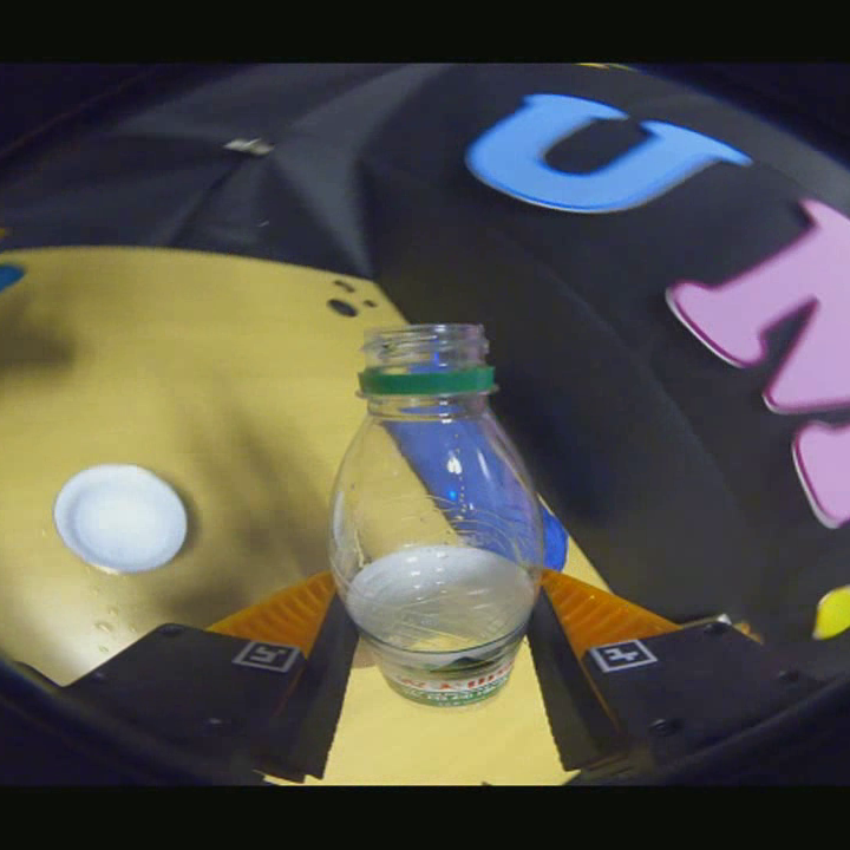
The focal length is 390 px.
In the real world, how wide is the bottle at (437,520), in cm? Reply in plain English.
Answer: Measured across, the bottle at (437,520) comes to 5.5 centimetres.
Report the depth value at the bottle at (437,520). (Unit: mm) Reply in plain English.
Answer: The z-distance from the camera to the bottle at (437,520) is 91 millimetres.
